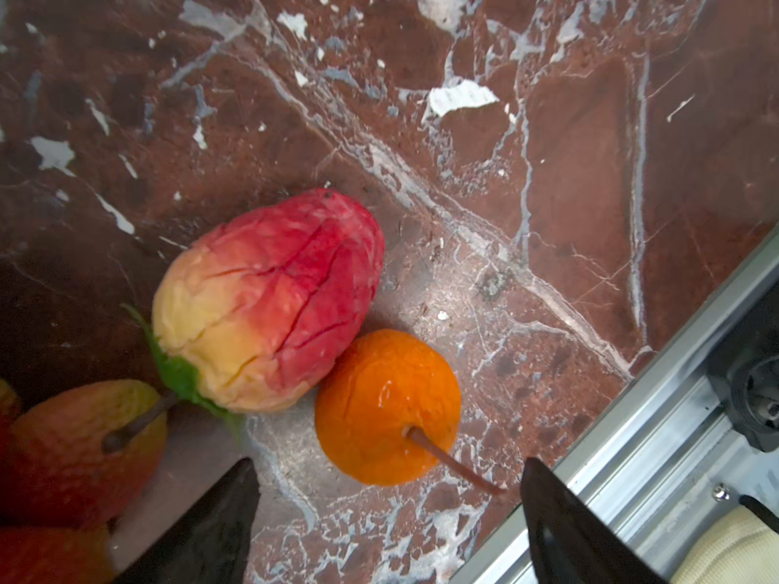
Suppose a detector swapped the horizontal pixel positions of the green-yellow oblong fruit located at <64, 485> and the orange ball, with x growing rightward. Would the x-value it gives the green-yellow oblong fruit located at <64, 485> be too large or too small?
Answer: too large
Turn the image a quarter turn counterclockwise. Which of the orange ball or the green-yellow oblong fruit located at <64, 485> would then be further left?
Answer: the orange ball
Which way do you tap the orange ball, left or right in this view, to close the gap between it and the green-yellow oblong fruit located at <64, 485>?
Answer: left
